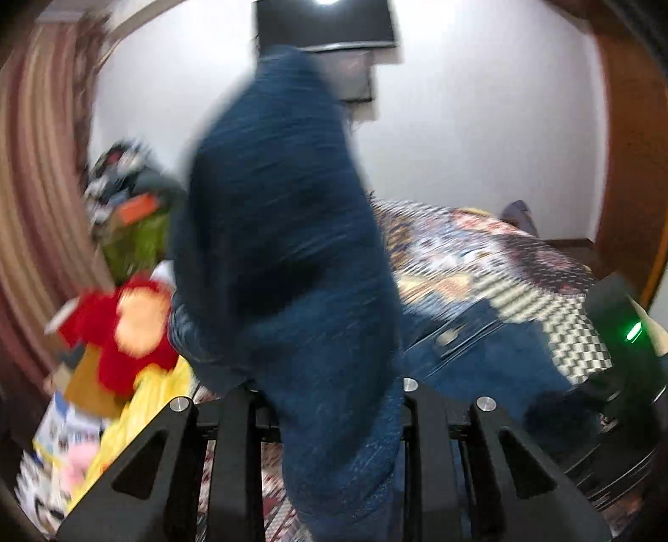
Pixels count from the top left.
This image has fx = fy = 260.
Query: Would you say the patterned bedspread at (523, 268) or pixel (464, 63) is farther from the camera?
Result: Pixel (464, 63).
Query: How far from pixel (128, 228) is the patterned bedspread at (523, 268) (cm)? A rough figure will do. Spell it out.
Result: One hundred fifty-nine centimetres.
Query: What is the depth separation between pixel (416, 400) and pixel (128, 228), the farther of the two (cm)? A rough figure will do. Spell it out.
Result: Ninety-six centimetres.
